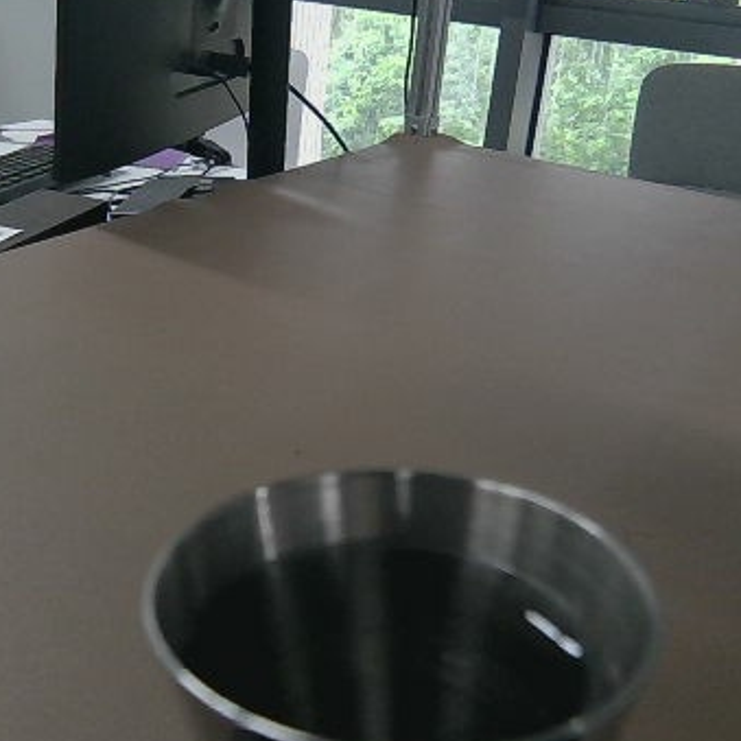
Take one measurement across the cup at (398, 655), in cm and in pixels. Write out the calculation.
Physical span ≈ 4.4 cm
Edges: (158, 655), (652, 655)
Apparent span = 652 - 158 = 494 px
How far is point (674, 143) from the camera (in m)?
2.136
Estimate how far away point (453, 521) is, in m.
0.113
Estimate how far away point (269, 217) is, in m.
0.927
